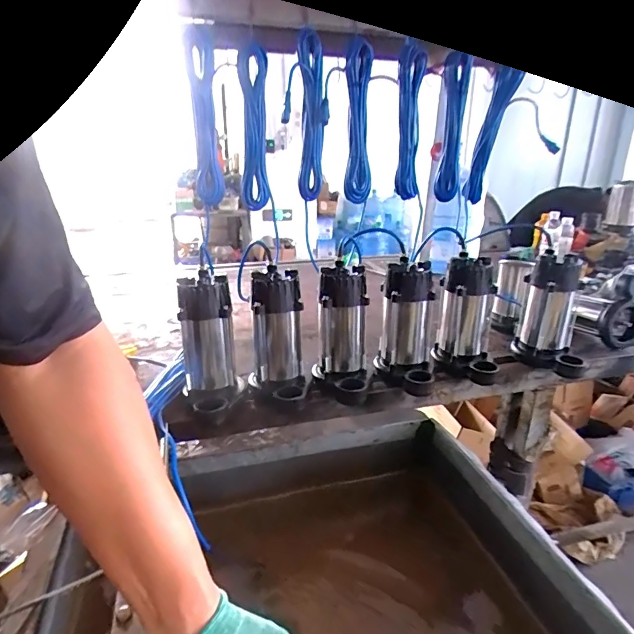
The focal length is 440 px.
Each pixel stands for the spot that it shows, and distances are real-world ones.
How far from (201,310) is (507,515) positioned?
21.93 inches

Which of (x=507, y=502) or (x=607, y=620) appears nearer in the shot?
(x=607, y=620)

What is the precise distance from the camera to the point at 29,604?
439mm

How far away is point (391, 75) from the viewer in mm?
1102

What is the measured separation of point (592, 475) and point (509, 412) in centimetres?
77.4

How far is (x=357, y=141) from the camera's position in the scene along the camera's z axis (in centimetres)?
103.0

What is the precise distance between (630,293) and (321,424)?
75.2 centimetres

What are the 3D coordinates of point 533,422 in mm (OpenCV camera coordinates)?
(488, 238, 996)

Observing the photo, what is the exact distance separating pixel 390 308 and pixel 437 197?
589mm

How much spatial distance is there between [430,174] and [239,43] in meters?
0.632

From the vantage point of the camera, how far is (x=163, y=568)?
34.3cm

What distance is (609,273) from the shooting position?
1.531m

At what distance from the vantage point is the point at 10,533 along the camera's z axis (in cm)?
133.9

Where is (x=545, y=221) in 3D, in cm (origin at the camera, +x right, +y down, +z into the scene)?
(85.0, -35.4, 164.5)

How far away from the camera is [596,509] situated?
1450 mm

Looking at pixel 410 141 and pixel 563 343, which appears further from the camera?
pixel 410 141

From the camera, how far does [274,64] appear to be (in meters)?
1.001

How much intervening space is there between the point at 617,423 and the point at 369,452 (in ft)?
4.524

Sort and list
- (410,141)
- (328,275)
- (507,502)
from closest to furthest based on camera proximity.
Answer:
(507,502), (328,275), (410,141)

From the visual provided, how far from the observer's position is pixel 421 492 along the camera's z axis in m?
0.736

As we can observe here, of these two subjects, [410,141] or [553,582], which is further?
[410,141]

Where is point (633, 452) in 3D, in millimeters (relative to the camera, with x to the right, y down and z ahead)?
(1081, 465, 1511)

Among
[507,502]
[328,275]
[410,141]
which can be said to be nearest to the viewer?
[507,502]
